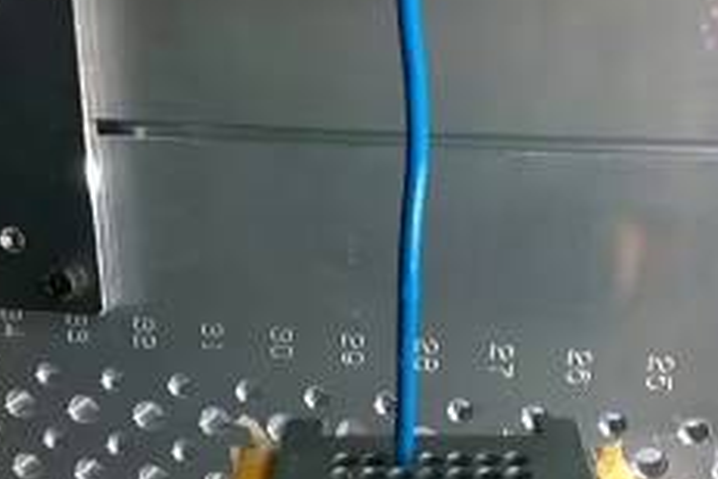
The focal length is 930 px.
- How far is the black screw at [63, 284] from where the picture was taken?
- 25.5 centimetres.
